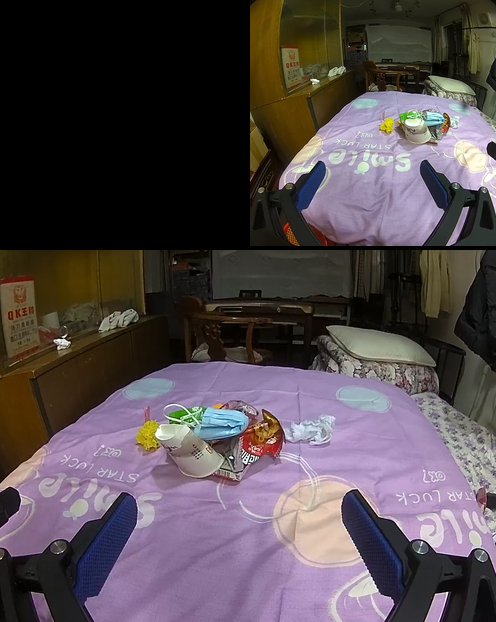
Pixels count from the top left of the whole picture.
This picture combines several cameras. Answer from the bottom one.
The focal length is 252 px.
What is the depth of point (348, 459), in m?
0.406
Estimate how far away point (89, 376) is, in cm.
67.7
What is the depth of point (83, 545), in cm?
6.5
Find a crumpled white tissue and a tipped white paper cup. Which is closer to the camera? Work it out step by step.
Crumpled white tissue: at (311, 430), depth ≈ 45.0 cm
Tipped white paper cup: at (195, 454), depth ≈ 34.3 cm
Comparison: 34.3 < 45.0
Closer to the camera: tipped white paper cup
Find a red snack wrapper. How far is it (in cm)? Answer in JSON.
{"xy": [260, 446], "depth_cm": 37.1}
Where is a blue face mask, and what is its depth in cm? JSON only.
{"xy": [221, 424], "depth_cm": 33.7}
